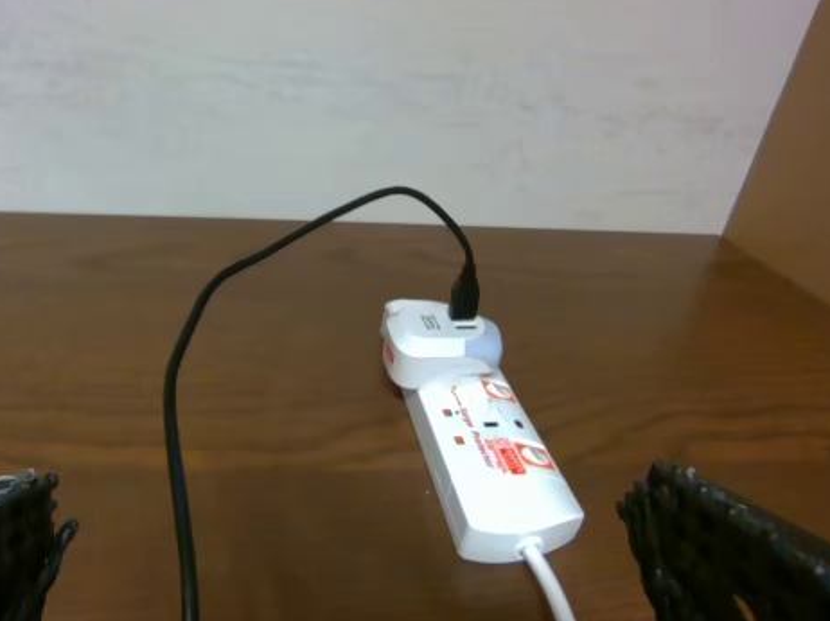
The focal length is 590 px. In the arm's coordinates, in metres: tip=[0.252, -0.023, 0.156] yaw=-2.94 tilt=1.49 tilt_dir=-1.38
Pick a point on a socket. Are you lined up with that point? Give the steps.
Socket: at (491, 447)
Going straight down, the gripper lands: below the image
Error right in the image ≈ 0.091 m
Error up in the image ≈ 0.166 m
Image right, in the arm's axes = (cos(yaw), sin(yaw)) = (cos(-2.94), sin(-2.94)) = (-0.980, -0.200)
Image up, in the arm's axes = (-sin(yaw), cos(yaw)) = (0.200, -0.980)
Move = error right · image right + error up · image up = 0.091 · (-0.980, -0.200) + 0.166 · (0.200, -0.980) = (-0.056, -0.181) m
Goal = tip + move = (0.252, -0.023) + (-0.056, -0.181) = (0.196, -0.204) m
Distance to move = √((-0.056)² + (-0.181)²) = 0.189 m
Lined up (within 0.02 m)? 0.189 ≥ 0.02, so no
